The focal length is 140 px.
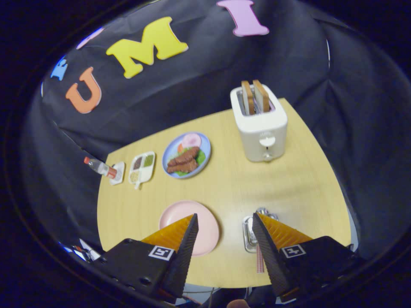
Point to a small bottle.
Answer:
(97, 166)

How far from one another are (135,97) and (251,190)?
708mm

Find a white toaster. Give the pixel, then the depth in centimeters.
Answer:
(260, 128), 27.1 centimeters

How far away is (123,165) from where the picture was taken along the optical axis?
0.628 meters

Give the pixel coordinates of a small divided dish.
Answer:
[141, 168]

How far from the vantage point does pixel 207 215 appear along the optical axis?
14.08 inches

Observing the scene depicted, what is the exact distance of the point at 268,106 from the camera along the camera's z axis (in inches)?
11.71

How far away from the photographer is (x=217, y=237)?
1.008 ft

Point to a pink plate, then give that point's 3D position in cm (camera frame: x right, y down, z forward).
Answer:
(206, 229), at (-0.6, 24.3, 33.4)

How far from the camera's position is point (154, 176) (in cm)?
53.2

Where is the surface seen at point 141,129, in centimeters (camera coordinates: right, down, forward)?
(-39.6, -16.7, 76.6)

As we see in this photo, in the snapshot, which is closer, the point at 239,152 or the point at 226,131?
the point at 239,152

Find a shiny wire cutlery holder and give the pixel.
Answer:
[250, 233]

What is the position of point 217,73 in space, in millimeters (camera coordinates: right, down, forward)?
(39, -419, 521)

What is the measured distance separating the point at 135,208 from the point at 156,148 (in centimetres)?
32.1

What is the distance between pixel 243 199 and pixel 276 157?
18.1 centimetres

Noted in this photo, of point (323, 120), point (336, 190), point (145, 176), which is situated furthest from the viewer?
point (323, 120)

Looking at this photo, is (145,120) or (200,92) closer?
(200,92)

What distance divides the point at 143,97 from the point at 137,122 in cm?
18.6

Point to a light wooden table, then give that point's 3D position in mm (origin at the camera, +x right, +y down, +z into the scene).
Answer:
[228, 183], at (68, 104, 402)

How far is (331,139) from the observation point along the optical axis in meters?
0.623

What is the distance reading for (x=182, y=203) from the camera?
39.6 cm

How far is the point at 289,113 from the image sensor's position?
1.521 feet
